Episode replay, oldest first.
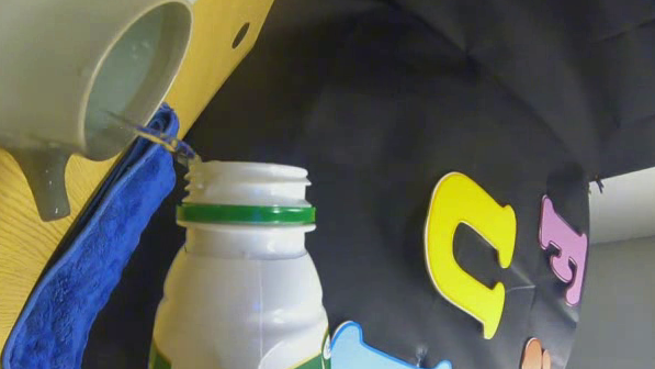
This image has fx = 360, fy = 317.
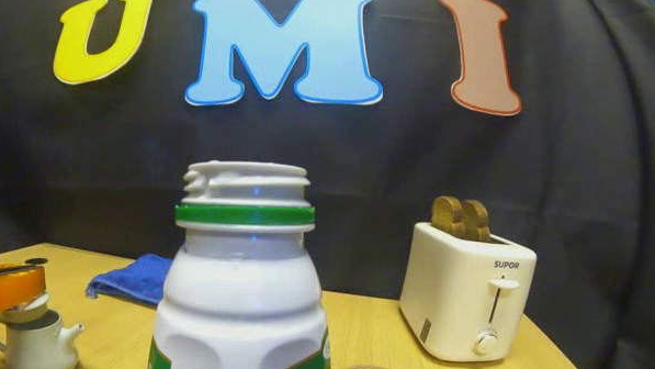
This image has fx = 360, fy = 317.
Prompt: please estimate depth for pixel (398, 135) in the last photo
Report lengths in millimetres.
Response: 595 millimetres.

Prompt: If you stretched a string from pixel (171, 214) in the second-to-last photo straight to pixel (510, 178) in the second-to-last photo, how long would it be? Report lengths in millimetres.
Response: 742 millimetres.

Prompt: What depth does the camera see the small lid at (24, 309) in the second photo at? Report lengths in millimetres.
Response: 199 millimetres.

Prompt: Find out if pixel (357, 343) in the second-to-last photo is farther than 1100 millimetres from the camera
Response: No.

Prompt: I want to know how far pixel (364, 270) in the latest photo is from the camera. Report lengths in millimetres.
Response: 599 millimetres.

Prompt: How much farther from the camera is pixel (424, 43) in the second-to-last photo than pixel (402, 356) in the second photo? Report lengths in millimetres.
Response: 284 millimetres.

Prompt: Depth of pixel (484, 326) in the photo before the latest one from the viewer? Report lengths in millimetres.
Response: 635 millimetres.

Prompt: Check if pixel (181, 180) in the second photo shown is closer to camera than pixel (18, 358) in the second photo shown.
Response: No.

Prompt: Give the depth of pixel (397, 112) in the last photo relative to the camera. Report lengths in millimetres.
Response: 595 millimetres.

